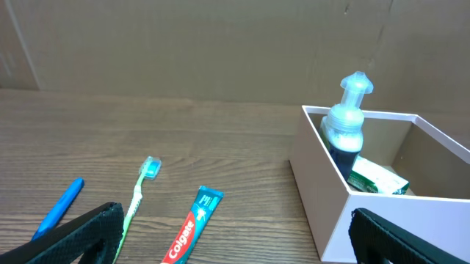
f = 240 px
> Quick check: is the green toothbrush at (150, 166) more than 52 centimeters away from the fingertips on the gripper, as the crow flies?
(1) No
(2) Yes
(1) No
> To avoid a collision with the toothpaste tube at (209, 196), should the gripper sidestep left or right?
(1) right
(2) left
(1) right
